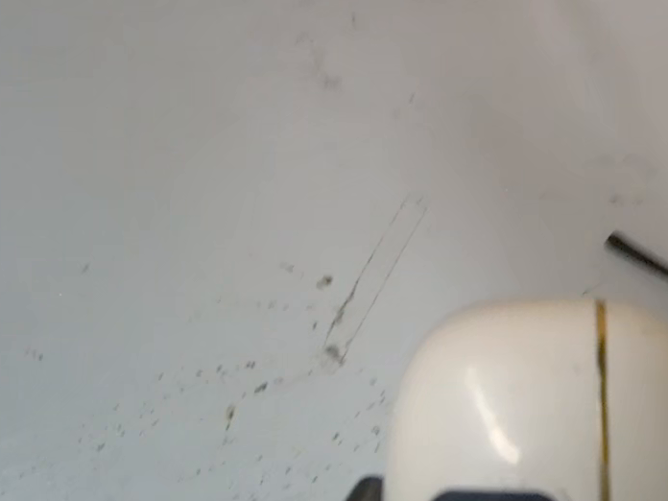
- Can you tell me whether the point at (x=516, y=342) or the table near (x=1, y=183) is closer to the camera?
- The point at (x=516, y=342)
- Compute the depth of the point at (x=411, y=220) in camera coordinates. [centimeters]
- 33.9 centimeters
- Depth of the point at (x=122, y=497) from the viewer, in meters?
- 0.300 meters
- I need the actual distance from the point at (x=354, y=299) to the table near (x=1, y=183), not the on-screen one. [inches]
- 6.4 inches
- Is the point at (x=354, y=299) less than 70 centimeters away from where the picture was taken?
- Yep
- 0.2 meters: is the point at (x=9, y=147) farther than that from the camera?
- Yep
